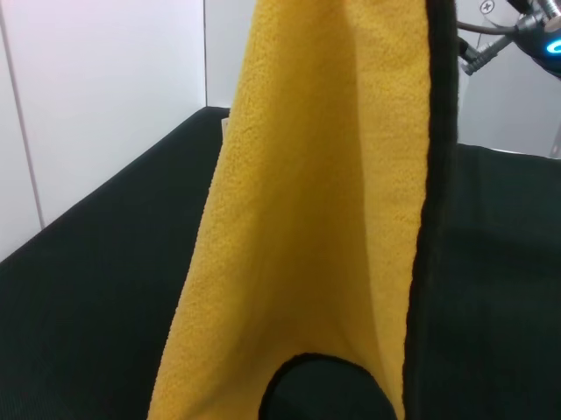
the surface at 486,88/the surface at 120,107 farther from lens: surface at 486,88
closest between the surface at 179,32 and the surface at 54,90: surface at 54,90
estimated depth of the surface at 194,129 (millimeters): 759
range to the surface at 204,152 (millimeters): 698
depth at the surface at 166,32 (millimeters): 688
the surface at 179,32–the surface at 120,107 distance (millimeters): 159
